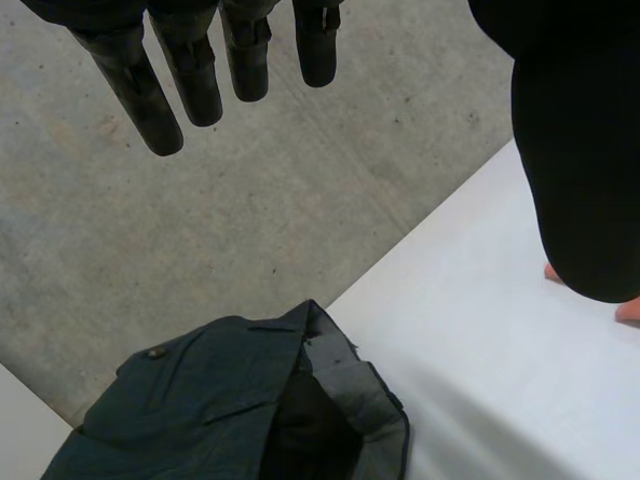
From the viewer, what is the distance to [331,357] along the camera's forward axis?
1.175 ft

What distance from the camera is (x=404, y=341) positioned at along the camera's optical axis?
0.399 meters

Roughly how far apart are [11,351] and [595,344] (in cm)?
68.8

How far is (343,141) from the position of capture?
67.3cm

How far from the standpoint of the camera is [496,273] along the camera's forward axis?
0.381 meters

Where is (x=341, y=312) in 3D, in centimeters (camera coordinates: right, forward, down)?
(3.1, 60.2, 10.3)

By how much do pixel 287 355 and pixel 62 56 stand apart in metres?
0.533

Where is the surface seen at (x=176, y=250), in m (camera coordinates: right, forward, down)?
(-0.210, 0.627, 0.016)

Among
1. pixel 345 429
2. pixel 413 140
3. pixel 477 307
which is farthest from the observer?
pixel 413 140

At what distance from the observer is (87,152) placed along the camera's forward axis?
1.966 feet

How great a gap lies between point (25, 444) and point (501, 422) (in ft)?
1.774

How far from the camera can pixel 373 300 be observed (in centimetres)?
54.9

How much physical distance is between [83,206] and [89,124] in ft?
0.376

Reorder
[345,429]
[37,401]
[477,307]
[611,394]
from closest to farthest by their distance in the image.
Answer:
[611,394], [345,429], [477,307], [37,401]

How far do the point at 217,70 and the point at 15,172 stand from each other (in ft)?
1.013

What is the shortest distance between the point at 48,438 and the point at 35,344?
0.130 metres

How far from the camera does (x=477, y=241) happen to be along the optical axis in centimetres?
47.2

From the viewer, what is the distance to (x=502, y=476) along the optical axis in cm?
21.5

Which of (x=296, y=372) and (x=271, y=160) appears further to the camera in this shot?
(x=271, y=160)

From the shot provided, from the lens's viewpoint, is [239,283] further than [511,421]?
Yes

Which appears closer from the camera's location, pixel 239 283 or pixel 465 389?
pixel 465 389

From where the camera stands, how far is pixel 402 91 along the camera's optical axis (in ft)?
2.263

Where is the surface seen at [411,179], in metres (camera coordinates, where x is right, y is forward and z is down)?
(0.152, 0.698, -0.100)
